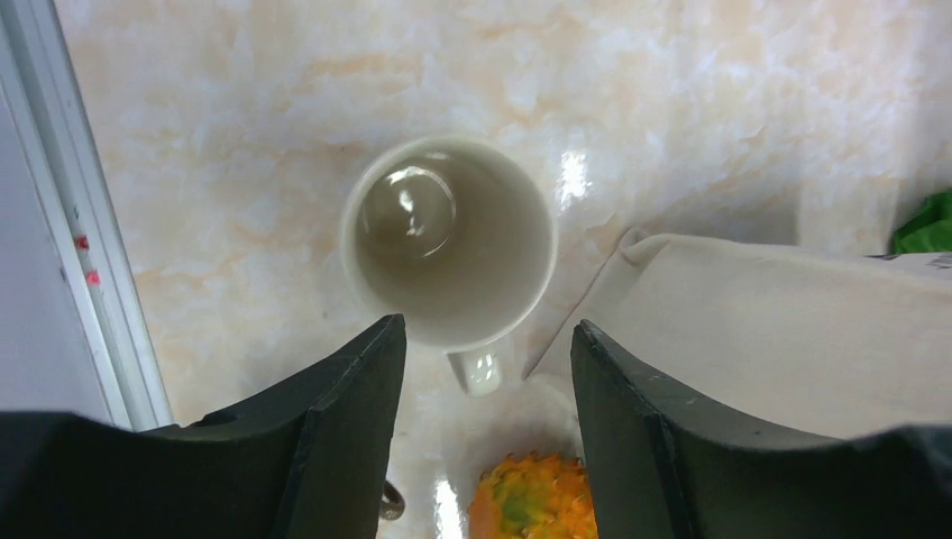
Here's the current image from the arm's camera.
Which vertical direction in the frame gets the handle at (474, 364) over to the cream mug at (447, 224)? Up
From the wrist camera's view, toward which side should the cream mug at (447, 224) be moved to get in line with the gripper? Right
